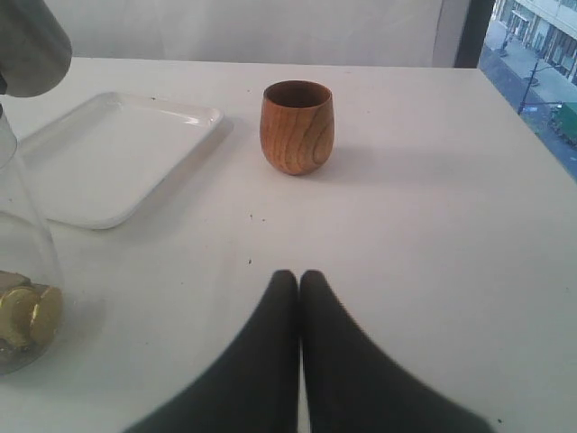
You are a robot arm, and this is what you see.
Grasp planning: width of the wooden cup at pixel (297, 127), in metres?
About 0.073 metres
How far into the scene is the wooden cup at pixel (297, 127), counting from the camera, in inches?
About 16.4 inches
